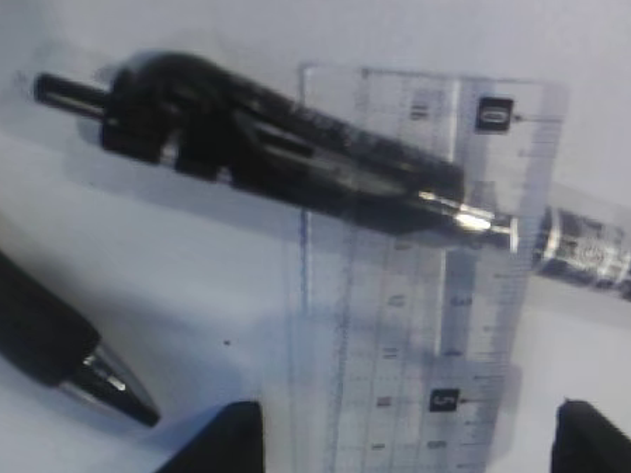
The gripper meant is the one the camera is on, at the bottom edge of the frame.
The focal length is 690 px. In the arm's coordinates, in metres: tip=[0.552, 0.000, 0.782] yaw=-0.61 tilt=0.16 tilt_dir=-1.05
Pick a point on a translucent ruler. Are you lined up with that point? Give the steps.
Translucent ruler: pixel (409, 376)
Going straight down, the gripper lands at: (405, 431)
Offset right in the picture ≈ 0.001 m
Offset up in the picture ≈ 0.011 m
Picture right, in the arm's axes = (cos(yaw), sin(yaw)) = (cos(-0.61), sin(-0.61)) = (0.820, -0.573)
Picture up, in the arm's axes = (-sin(yaw), cos(yaw)) = (0.573, 0.820)
Move = offset right * picture right + offset up * picture up = 0.001 * (0.820, -0.573) + 0.011 * (0.573, 0.820) = (0.007, 0.008) m
Target = tip + move = (0.552, 0.000) + (0.007, 0.008) = (0.559, 0.008) m
Distance to move = sqrt(0.007^2 + 0.008^2) = 0.011 m
Lined up (within 0.02 m)? 0.011 < 0.02, so yes
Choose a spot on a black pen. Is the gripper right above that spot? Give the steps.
Black pen: pixel (367, 167)
Going straight down, the gripper lands at: (405, 431)
Offset right in the picture ≈ -0.007 m
Offset up in the picture ≈ 0.051 m
Picture right, in the arm's axes = (cos(yaw), sin(yaw)) = (cos(-0.61), sin(-0.61)) = (0.820, -0.573)
Picture up, in the arm's axes = (-sin(yaw), cos(yaw)) = (0.573, 0.820)
Move = offset right * picture right + offset up * picture up = -0.007 * (0.820, -0.573) + 0.051 * (0.573, 0.820) = (0.023, 0.046) m
Target = tip + move = (0.552, 0.000) + (0.023, 0.046) = (0.575, 0.046) m
Distance to move = sqrt(0.023^2 + 0.046^2) = 0.051 m
Lined up (within 0.02 m)? 0.051 >= 0.02, so no
